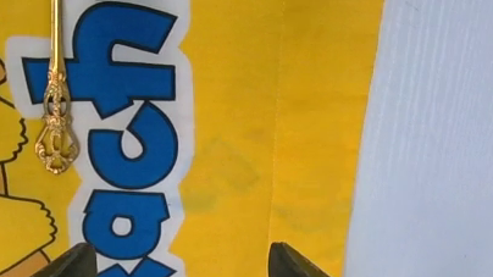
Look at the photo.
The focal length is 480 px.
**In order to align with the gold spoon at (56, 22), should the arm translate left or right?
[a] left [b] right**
a

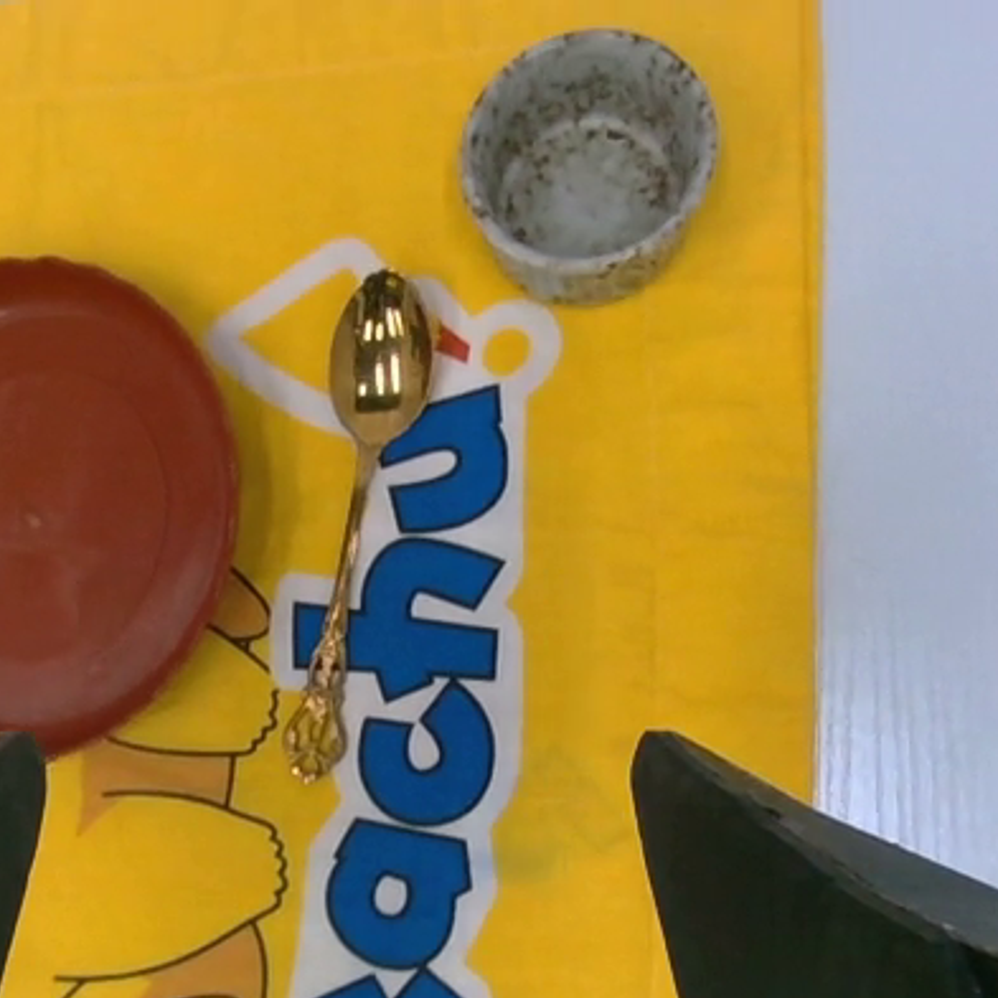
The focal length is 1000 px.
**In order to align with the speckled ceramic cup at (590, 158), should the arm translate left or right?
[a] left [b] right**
b

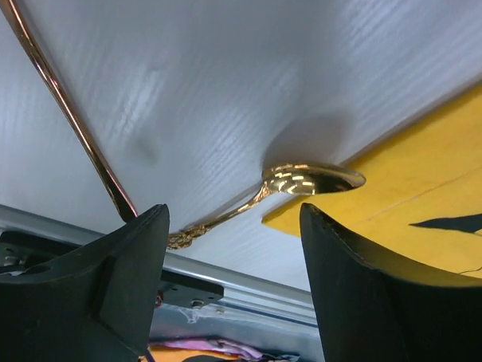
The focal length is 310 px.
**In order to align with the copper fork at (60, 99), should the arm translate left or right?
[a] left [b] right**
a

